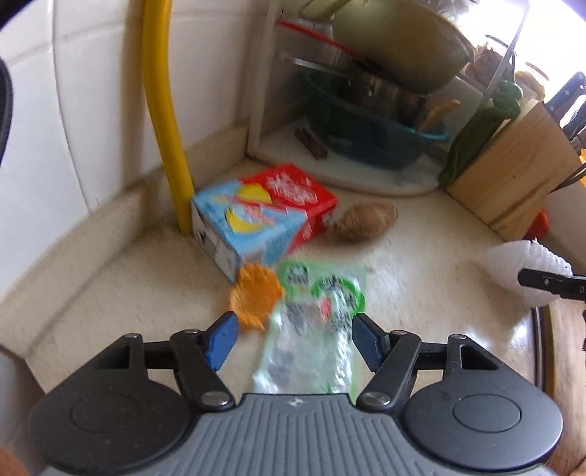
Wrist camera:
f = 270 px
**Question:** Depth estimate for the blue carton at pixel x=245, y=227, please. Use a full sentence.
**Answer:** Looking through the camera, the blue carton at pixel x=245, y=227 is about 18.7 cm away.

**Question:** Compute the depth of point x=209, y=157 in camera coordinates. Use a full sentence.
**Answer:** The range from the camera to point x=209, y=157 is 24.9 cm.

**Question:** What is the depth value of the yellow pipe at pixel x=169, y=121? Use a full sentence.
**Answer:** The yellow pipe at pixel x=169, y=121 appears at a camera distance of 15.7 cm.

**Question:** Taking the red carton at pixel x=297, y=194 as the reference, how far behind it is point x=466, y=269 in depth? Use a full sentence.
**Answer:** From the viewpoint, point x=466, y=269 is farther than the red carton at pixel x=297, y=194 by approximately 5.5 cm.

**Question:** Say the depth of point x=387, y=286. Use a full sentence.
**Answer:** The distance from the camera to point x=387, y=286 comes out to 23.4 cm.

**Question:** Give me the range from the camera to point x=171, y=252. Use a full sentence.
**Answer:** The camera sees point x=171, y=252 at a depth of 20.7 cm.

